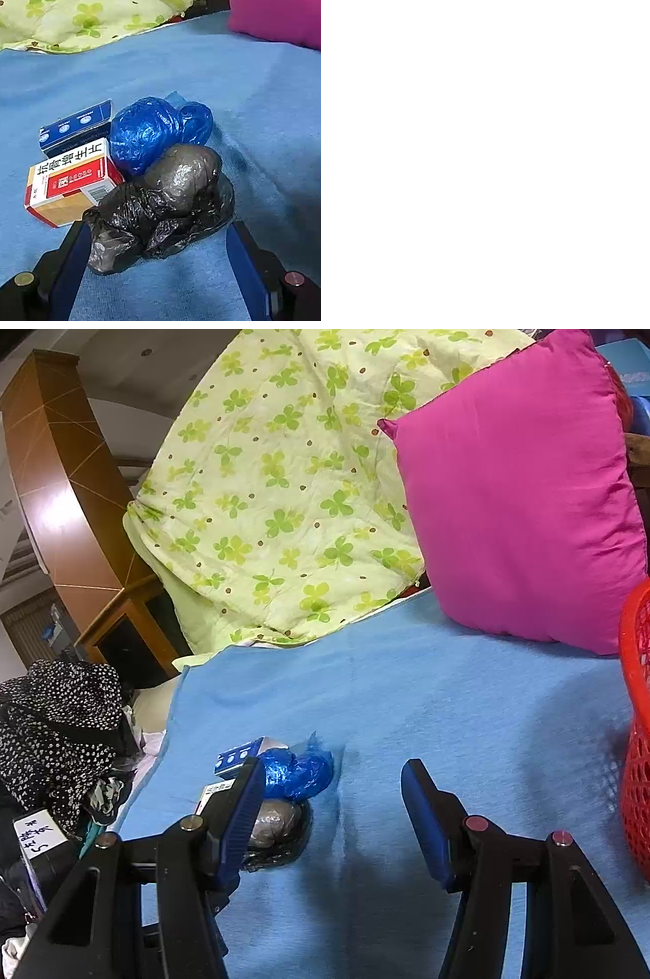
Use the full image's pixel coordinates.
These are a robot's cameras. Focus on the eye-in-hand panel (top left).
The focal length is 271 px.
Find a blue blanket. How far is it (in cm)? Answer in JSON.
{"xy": [289, 137], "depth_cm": 25.0}
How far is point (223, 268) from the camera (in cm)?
17.5
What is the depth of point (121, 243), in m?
0.175
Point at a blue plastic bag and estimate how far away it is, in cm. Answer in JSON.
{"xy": [153, 130], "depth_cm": 21.5}
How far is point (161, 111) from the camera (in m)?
0.225
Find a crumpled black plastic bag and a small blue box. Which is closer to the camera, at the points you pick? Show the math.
Crumpled black plastic bag: pixel (164, 203), depth ≈ 17.5 cm
Small blue box: pixel (76, 126), depth ≈ 26.3 cm
Compare the depths: 17.5 < 26.3
Answer: crumpled black plastic bag
